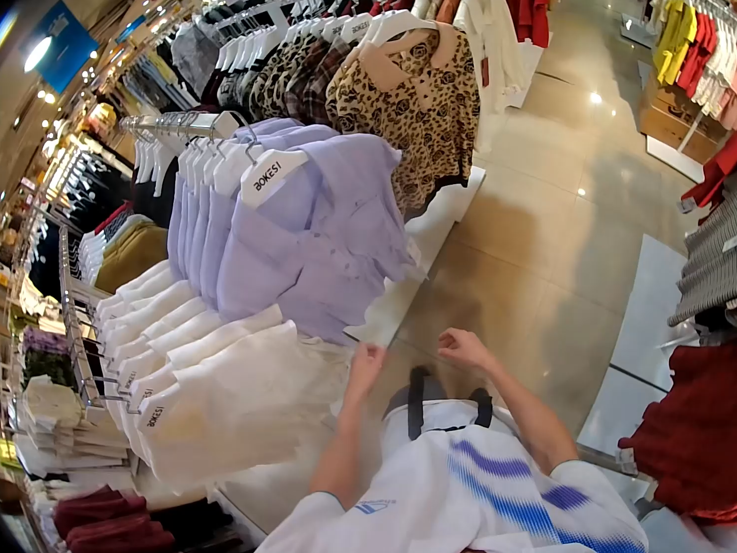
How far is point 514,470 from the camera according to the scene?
0.936ft

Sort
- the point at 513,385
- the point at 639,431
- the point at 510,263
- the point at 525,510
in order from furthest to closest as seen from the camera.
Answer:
the point at 510,263 → the point at 639,431 → the point at 513,385 → the point at 525,510

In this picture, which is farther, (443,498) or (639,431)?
(639,431)

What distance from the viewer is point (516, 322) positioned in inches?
55.16

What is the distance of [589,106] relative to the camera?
6.209ft

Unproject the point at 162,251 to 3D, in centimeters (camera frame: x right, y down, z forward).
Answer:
(-50.9, -6.1, 62.3)

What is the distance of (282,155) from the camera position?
412 mm

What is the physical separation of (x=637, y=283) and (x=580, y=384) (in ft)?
2.296

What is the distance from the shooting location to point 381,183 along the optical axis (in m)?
0.607

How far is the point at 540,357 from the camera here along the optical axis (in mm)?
1295

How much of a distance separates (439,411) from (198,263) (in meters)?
0.533

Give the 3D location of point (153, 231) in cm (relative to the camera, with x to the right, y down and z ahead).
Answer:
(-55.0, -11.3, 62.7)

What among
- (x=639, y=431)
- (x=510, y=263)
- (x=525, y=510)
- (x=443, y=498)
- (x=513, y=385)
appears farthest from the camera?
(x=510, y=263)

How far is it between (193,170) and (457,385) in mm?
1418

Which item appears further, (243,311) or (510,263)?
(510,263)

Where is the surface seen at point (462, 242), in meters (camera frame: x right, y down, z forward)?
(0.529, -0.195, 1.656)

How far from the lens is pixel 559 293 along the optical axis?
4.607 feet

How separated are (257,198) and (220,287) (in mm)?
151

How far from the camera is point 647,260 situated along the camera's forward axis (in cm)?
119.7

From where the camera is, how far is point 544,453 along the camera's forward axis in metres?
0.362

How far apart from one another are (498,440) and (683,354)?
0.803 meters

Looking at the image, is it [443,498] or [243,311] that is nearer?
[443,498]

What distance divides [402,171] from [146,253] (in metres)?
0.731
